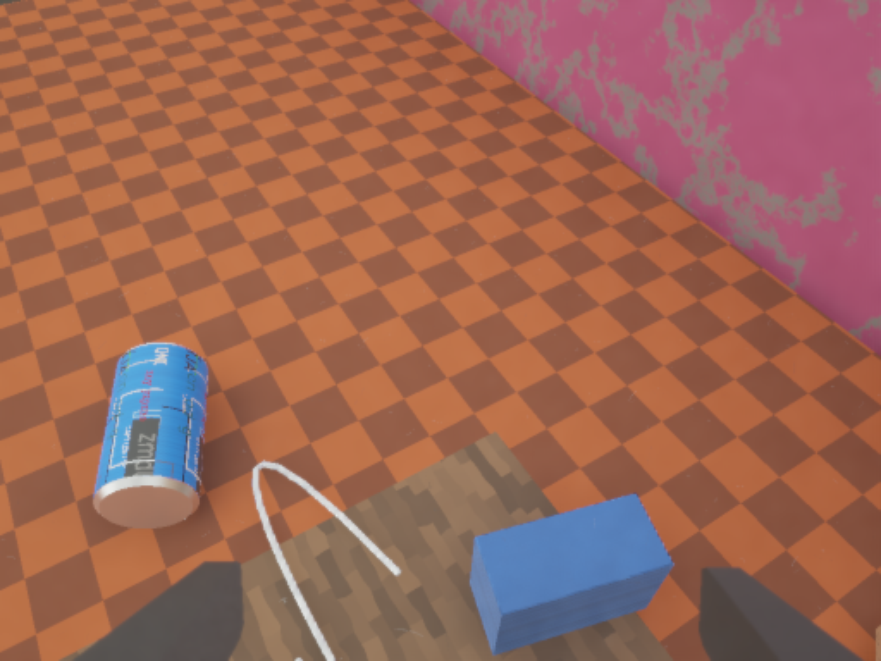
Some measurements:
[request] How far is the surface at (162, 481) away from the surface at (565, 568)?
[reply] 26 cm
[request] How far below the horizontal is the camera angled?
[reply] 48°
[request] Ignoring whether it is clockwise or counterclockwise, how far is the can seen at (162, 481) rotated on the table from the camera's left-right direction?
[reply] 80°
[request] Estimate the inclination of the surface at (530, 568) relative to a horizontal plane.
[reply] 0°
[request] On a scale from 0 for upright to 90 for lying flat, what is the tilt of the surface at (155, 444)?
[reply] 69°
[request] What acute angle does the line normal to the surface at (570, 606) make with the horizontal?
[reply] 0°
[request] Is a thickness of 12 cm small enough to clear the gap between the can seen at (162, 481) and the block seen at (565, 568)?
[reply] yep
